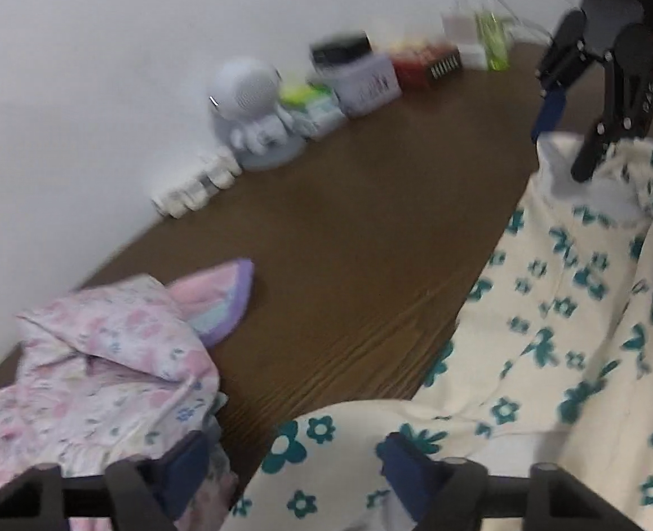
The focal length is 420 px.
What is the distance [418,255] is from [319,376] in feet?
0.386

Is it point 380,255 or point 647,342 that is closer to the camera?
point 647,342

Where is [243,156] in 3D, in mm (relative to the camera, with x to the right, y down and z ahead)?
(-98, -136, 499)

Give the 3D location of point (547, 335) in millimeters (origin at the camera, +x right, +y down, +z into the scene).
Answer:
(126, 34, 213)

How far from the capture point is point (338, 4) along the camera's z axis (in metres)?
0.522

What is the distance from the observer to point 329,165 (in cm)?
44.6

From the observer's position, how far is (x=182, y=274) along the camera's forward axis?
1.255 ft

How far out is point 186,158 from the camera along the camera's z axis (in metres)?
0.491

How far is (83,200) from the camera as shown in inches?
16.88

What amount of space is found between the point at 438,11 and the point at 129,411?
2.436ft

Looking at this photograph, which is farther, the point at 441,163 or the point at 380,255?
the point at 441,163

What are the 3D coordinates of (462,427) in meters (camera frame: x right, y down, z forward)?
(0.068, 0.076, 0.187)

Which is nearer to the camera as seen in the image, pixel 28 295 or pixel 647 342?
pixel 647 342

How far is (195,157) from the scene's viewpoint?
49.7 cm

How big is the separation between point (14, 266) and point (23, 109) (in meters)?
0.186

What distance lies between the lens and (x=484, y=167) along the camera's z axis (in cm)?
36.6

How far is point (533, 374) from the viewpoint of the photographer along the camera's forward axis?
19.9cm

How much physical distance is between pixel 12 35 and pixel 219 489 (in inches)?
18.81

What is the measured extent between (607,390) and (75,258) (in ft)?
1.736

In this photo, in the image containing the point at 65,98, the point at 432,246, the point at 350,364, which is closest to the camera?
the point at 350,364

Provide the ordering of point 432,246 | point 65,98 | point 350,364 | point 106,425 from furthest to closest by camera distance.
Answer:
point 65,98 → point 432,246 → point 350,364 → point 106,425

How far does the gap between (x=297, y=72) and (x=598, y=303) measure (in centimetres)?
46.8

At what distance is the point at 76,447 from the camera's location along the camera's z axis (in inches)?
7.22
